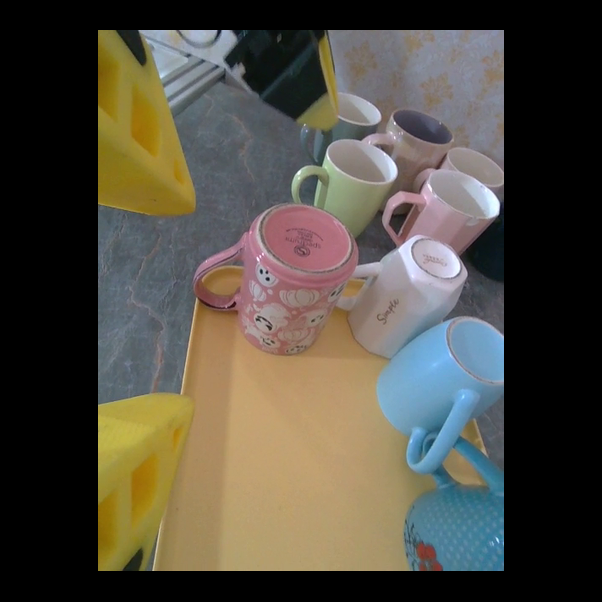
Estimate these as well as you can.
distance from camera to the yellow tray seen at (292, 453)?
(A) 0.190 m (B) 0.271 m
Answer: B
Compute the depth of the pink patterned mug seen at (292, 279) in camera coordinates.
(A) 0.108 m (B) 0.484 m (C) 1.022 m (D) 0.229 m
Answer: D
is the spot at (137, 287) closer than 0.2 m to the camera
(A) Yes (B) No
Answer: B
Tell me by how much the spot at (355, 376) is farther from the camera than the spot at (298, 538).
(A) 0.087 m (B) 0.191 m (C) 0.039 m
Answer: A
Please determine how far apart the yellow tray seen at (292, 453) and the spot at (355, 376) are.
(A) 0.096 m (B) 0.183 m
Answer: A
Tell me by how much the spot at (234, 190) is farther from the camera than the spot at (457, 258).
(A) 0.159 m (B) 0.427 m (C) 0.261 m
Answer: A
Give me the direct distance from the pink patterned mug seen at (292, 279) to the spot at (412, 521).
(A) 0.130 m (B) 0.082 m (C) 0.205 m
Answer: C
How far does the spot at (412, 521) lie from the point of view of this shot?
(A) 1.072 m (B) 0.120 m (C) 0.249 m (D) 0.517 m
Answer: C
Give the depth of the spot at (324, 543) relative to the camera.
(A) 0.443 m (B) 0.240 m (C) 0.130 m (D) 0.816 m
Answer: B
